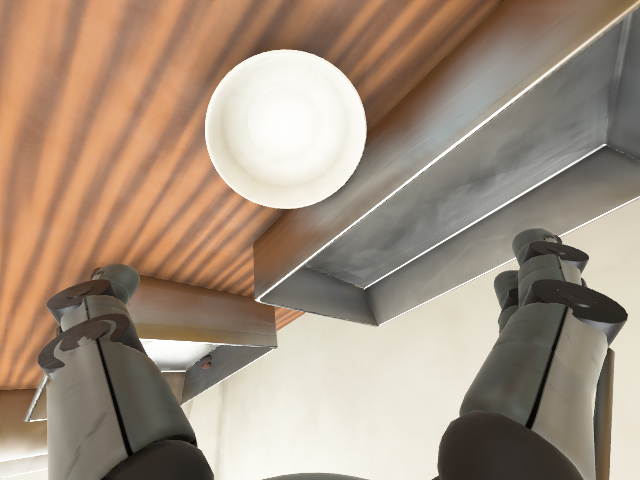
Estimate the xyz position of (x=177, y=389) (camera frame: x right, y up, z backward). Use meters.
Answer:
(-0.383, -0.402, -0.615)

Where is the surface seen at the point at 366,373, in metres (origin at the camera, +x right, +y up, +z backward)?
(0.232, -0.666, -1.140)

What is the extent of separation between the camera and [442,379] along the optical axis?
91.2 centimetres

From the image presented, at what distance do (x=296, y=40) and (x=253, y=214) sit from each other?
17.7 centimetres

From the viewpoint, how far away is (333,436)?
1.150 meters

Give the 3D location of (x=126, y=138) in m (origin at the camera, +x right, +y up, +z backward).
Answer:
(-0.165, 0.086, -0.195)

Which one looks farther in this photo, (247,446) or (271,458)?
(247,446)

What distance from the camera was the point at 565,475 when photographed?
0.097 feet

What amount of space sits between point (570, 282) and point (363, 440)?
1.337 meters

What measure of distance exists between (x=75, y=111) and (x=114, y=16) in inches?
3.06

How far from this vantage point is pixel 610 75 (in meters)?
0.236

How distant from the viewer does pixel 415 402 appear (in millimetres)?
950

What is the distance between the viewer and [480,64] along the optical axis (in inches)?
6.64

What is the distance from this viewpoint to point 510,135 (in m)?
0.267

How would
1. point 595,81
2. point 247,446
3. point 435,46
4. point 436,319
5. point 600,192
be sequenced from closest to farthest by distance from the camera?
point 435,46, point 595,81, point 600,192, point 436,319, point 247,446

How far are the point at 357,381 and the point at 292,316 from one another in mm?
855

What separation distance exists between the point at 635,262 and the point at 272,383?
1.817 m

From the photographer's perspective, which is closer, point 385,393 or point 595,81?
point 595,81

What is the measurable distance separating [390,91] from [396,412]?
1.205m

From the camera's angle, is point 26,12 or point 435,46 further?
point 435,46

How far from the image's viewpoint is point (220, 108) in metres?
0.164

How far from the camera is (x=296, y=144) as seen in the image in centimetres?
22.2

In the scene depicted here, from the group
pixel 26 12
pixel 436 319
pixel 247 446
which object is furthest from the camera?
pixel 247 446
